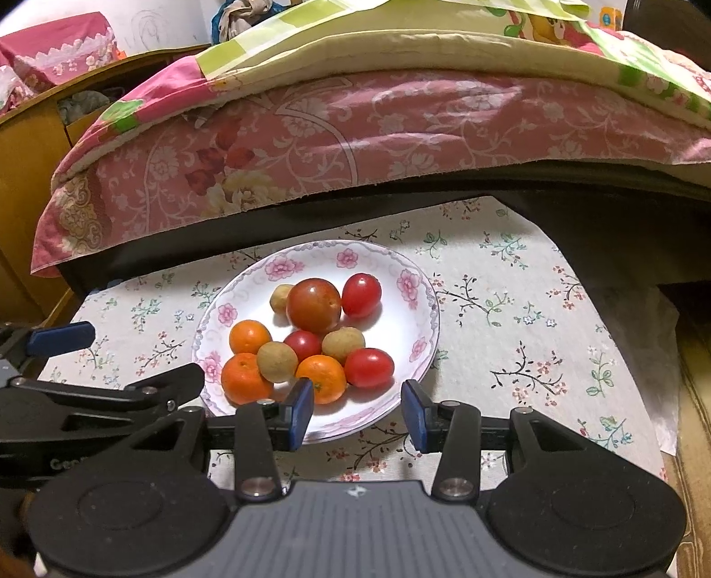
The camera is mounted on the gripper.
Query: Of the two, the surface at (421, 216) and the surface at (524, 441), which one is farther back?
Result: The surface at (421, 216).
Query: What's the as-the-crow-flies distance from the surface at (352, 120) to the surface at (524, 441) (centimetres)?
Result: 28.8 cm.
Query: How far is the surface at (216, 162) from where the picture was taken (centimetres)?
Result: 30.3 cm.
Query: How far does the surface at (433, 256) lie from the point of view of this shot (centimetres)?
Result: 31.0 cm.
